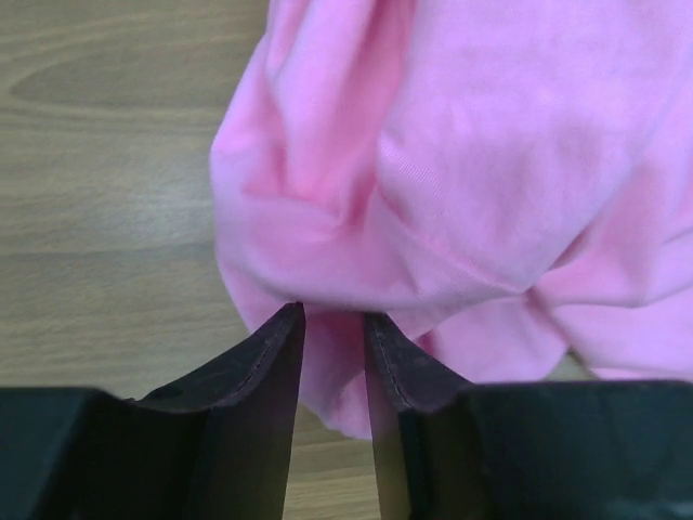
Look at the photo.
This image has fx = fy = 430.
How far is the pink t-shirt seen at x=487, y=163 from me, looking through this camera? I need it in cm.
Somewhere near 10.3 cm.

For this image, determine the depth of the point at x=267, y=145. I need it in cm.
Close to 14.1 cm.

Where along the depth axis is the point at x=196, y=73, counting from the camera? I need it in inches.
It's 6.6 in away.

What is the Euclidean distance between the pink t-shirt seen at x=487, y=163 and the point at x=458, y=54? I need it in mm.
27 mm

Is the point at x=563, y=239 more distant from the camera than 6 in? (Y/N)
N

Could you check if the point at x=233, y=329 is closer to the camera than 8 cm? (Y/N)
N

